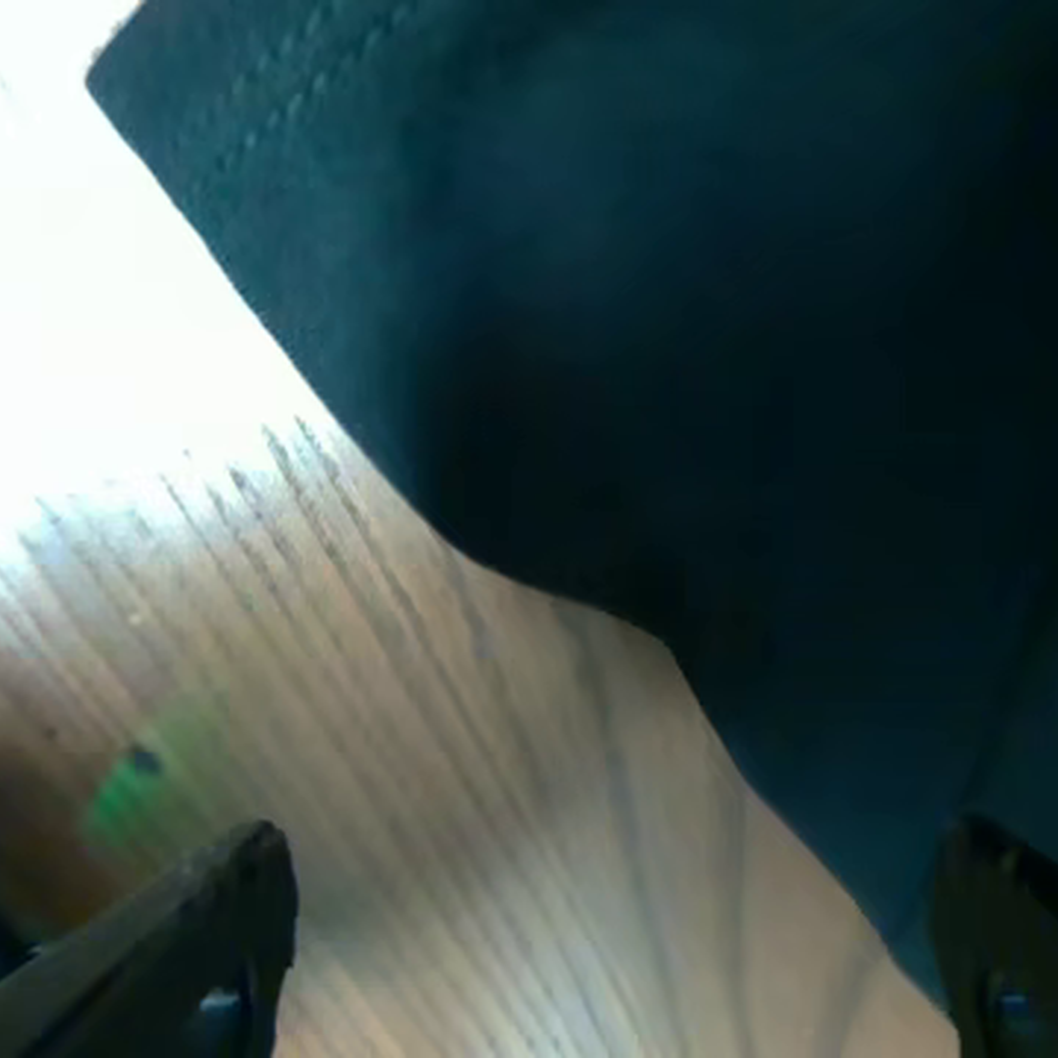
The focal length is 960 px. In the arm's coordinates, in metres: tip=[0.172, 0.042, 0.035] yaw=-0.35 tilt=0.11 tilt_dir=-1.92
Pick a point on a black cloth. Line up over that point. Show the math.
Black cloth: pixel (936, 339)
Going straight down, the gripper lands at: (608, 588)
Error right in the picture ~ 0.039 m
Error up in the picture ~ 0.038 m
Picture right, in the arm's axes = (cos(yaw), sin(yaw)) = (cos(-0.35), sin(-0.35)) = (0.939, -0.343)
Picture up, in the arm's axes = (-sin(yaw), cos(yaw)) = (0.343, 0.939)
Move = error right * picture right + error up * picture up = 0.039 * (0.939, -0.343) + 0.038 * (0.343, 0.939) = (0.050, 0.022) m
Target = tip + move = (0.172, 0.042) + (0.050, 0.022) = (0.222, 0.064) m
Length of the move = sqrt(0.050**2 + 0.022**2) = 0.055 m
Lined up before the move (within 0.02 m)? 0.055 >= 0.02, so no
